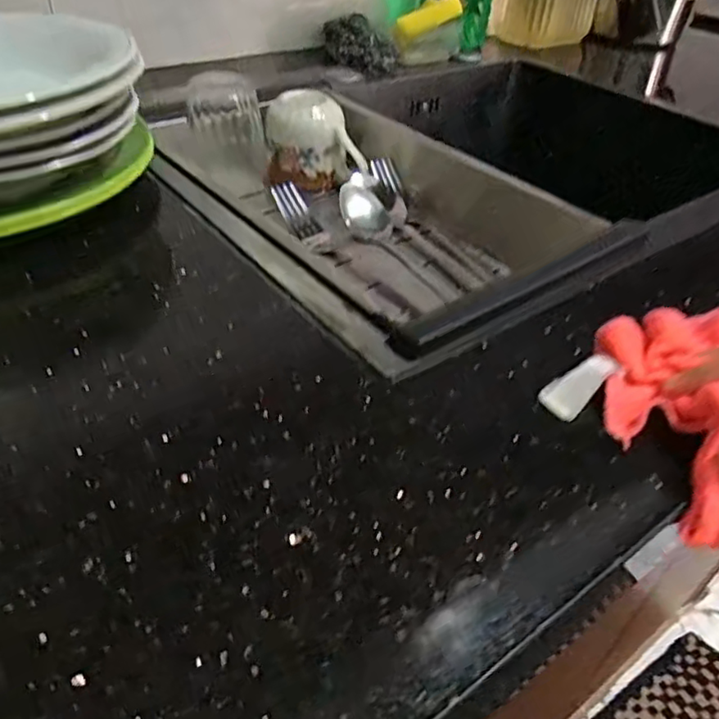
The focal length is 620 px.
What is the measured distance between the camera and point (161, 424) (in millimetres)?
264

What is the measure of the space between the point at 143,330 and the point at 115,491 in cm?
10.1

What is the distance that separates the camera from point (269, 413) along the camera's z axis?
0.892ft

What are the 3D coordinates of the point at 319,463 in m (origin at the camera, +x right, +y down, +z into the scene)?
(-0.016, 0.043, 0.252)

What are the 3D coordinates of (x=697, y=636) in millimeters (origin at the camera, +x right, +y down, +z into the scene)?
(598, 491, 1094)

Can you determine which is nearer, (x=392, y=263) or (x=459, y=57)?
(x=392, y=263)

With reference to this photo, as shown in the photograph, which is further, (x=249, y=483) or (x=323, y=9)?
(x=323, y=9)

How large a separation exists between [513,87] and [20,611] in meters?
0.716

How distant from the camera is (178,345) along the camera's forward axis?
0.305 metres

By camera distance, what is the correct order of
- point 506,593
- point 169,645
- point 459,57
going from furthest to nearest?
point 459,57 > point 506,593 > point 169,645

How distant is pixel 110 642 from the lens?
193 millimetres

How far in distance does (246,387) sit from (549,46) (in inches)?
28.87

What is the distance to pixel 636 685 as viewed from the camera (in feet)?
3.393

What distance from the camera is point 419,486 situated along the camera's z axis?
9.75 inches

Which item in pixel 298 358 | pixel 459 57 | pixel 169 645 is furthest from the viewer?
pixel 459 57

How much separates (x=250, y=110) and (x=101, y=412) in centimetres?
29.2

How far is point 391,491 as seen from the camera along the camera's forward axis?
9.64 inches

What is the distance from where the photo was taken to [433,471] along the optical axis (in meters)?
0.253

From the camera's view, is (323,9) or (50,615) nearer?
(50,615)

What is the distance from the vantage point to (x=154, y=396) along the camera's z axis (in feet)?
0.909

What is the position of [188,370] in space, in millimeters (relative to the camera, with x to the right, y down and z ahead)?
(-81, 5, 292)

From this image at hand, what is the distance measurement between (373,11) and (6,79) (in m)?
0.500

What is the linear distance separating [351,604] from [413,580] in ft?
0.078
